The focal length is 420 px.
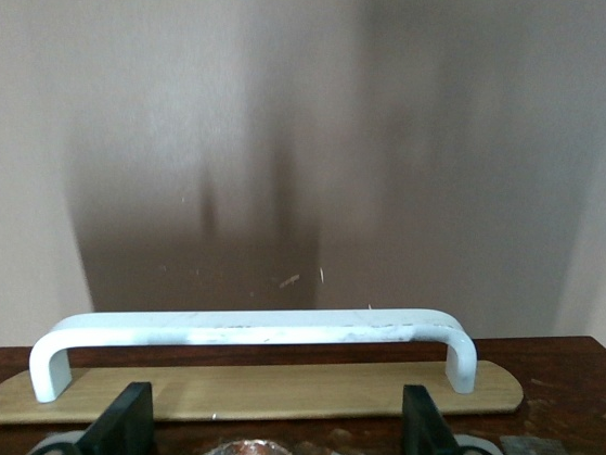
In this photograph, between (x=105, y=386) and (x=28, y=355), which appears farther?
(x=28, y=355)

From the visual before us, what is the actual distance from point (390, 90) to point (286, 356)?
0.175m

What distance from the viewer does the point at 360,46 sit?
256 mm

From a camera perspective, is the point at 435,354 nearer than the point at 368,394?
No

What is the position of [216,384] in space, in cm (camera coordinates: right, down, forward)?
(-3.5, 6.4, 16.9)

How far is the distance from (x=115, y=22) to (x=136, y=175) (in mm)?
92

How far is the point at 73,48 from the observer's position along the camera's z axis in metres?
0.254

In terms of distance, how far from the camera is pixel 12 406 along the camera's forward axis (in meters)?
0.159

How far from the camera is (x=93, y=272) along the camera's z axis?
1.007 feet

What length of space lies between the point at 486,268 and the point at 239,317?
0.225 m

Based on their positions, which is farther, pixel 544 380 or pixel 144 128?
pixel 144 128

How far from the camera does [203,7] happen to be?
0.812 ft

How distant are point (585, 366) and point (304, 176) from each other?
188 millimetres

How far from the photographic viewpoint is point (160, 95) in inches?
10.41

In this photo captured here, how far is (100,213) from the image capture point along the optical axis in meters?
0.291

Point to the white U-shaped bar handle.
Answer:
[252, 335]

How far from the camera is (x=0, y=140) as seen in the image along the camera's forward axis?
27.2cm

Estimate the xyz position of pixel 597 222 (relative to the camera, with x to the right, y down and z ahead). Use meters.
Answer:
(0.213, -0.004, 0.300)
